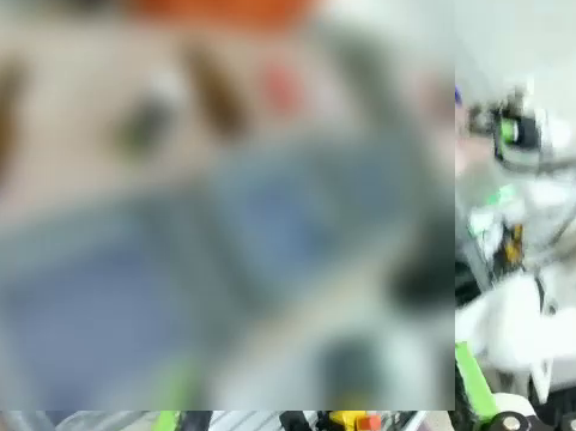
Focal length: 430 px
Q: Not the pixel distance, the real one: how far is the point at 555,145 from the point at 68,422 in inches? Format: JSON
A: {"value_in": 39.9}
Q: Okay, the point at 540,36 versus the point at 402,420: which one's closer to the camera? Format: JSON
A: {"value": "point at 402,420"}
Q: What is the depth value of the point at 236,425 in inches? Format: JSON
A: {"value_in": 26.4}
Q: What distance separates the point at 68,422 from the camera in inches? Format: JSON
A: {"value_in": 14.3}
Q: Quick one: how much further out is the point at 550,70 than the point at 481,246 in inches? Format: JSON
A: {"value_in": 30.3}
